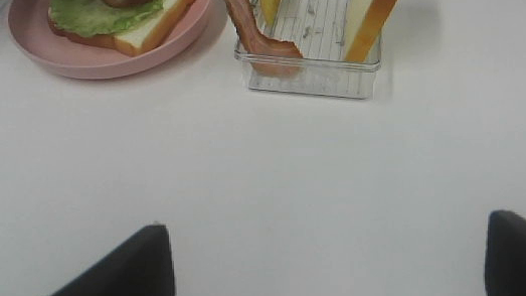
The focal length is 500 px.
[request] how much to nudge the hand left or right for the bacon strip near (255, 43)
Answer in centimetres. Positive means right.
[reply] -5.3
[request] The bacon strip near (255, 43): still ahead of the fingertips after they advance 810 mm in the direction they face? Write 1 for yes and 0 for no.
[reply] 0
